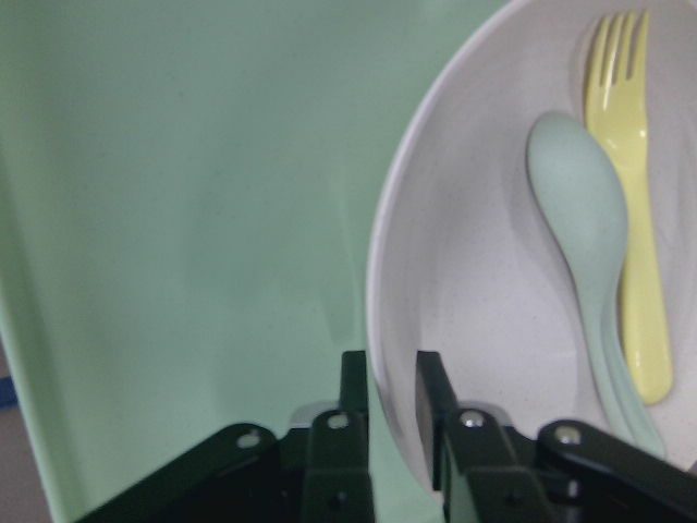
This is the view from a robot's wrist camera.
Camera-to-surface at <181, 110> range (cm)? Use a full sentence. In camera coordinates, the surface at <181, 110> has a depth of 13.8 centimetres.
Camera-to-surface at <346, 239> range (cm)? Use a full sentence. In camera coordinates, the surface at <346, 239> has a depth of 16.8 centimetres.
Camera-to-surface at <318, 300> range (cm)? Use a full sentence. In camera coordinates, the surface at <318, 300> has a depth of 16.8 centimetres.
Camera-to-surface at <151, 21> range (cm)? Use a full sentence. In camera coordinates, the surface at <151, 21> has a depth of 13.0 centimetres.
